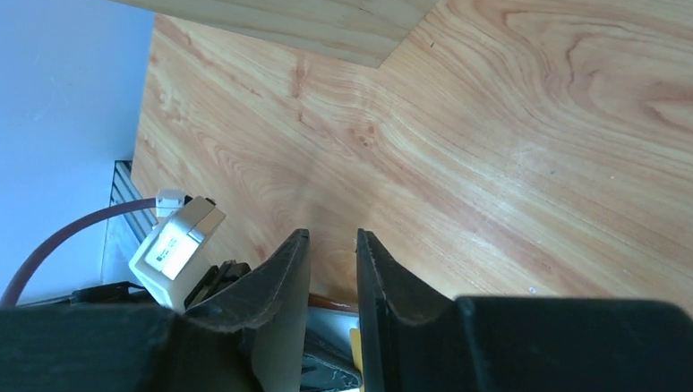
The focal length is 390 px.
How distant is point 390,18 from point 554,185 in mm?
133

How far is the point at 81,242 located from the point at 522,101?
758mm

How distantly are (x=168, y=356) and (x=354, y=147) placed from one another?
10.29 inches

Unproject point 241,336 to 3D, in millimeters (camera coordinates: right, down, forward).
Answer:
(-13, 18, 47)

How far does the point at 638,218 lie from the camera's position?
0.588 ft

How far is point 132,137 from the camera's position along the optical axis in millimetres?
635

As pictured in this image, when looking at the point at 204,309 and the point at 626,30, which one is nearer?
the point at 204,309

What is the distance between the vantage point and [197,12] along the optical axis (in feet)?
0.560

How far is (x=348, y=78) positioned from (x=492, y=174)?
0.130 meters

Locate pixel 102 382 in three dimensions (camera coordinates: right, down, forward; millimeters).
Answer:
(-19, 15, 29)

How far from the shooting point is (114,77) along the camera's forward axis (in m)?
0.561

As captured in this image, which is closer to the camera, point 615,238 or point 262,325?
point 262,325

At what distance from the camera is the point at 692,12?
0.163m

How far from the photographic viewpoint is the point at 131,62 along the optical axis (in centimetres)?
56.4

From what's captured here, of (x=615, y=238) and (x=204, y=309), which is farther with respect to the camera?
(x=615, y=238)

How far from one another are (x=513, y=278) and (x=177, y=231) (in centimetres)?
19.6

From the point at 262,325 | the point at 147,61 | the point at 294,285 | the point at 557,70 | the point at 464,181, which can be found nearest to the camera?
the point at 262,325

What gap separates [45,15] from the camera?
1.540ft

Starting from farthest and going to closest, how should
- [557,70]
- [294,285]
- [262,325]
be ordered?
1. [557,70]
2. [294,285]
3. [262,325]

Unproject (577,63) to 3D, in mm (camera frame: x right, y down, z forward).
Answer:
(114, -65, 190)

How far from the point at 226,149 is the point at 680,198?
369mm

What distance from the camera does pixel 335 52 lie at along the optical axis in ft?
0.773

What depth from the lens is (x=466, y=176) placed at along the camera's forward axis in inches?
9.16
